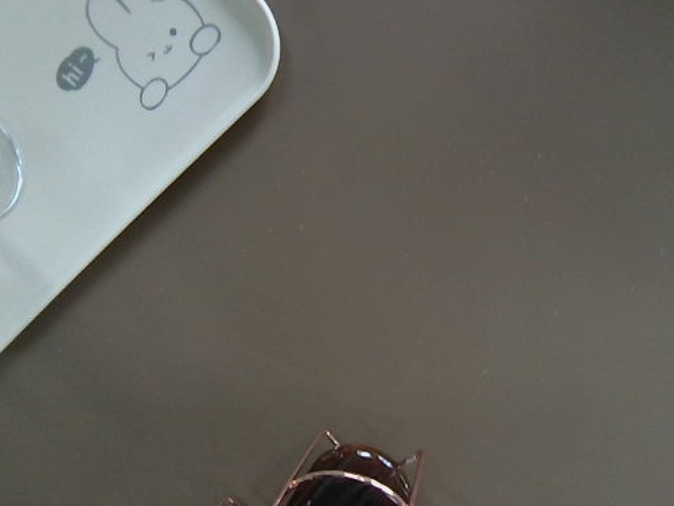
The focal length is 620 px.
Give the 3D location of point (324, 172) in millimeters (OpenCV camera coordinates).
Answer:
(-6, -44, 343)

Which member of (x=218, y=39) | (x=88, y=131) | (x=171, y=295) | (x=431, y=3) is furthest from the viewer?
(x=171, y=295)

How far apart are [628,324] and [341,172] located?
0.18m

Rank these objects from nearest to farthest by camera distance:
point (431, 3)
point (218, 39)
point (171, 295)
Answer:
point (431, 3), point (218, 39), point (171, 295)

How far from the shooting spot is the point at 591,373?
13.72 inches

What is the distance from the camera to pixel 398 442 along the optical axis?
38.3 cm

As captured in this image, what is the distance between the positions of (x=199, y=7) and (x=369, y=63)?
0.302 feet

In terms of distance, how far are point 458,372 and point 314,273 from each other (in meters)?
0.10

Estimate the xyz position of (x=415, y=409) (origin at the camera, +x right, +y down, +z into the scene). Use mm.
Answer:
(47, 95, 374)

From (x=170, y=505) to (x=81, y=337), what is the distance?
0.429 ft

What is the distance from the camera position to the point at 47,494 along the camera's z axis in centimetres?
44.3

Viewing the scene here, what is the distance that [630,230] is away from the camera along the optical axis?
0.32 meters

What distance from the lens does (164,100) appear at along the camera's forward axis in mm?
345

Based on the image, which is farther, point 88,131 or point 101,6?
point 88,131

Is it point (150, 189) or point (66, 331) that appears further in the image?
point (66, 331)

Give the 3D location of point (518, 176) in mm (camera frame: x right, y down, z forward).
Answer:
(96, -40, 325)

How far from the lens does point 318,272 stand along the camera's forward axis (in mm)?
360

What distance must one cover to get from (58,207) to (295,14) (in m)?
0.18

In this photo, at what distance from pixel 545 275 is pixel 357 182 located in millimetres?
116

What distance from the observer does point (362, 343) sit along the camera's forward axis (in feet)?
1.21

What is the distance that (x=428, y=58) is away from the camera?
0.32m

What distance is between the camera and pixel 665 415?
1.141 feet

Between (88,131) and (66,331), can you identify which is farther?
(66,331)
